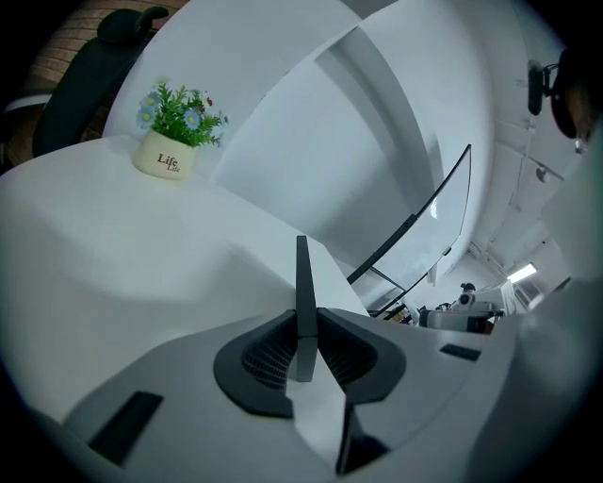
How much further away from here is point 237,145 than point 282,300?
233 millimeters
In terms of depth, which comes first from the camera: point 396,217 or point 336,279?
Point 336,279
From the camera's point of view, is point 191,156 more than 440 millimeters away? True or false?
False
